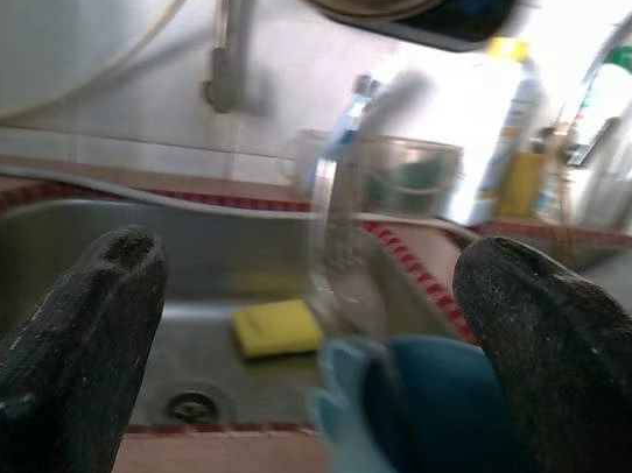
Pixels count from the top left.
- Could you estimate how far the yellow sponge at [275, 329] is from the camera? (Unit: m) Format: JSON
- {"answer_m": 0.541}
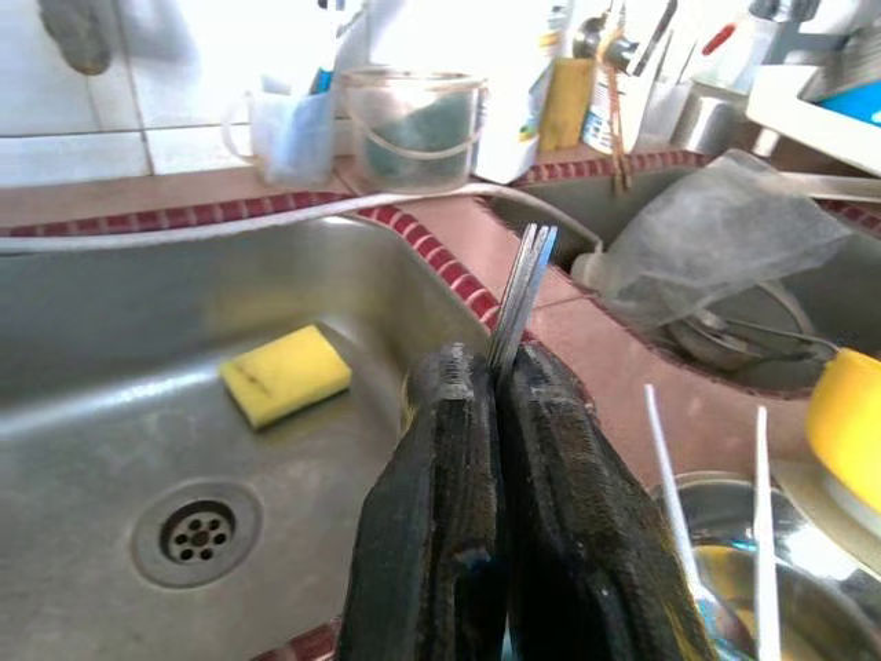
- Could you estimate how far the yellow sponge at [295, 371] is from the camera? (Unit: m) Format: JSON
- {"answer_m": 0.476}
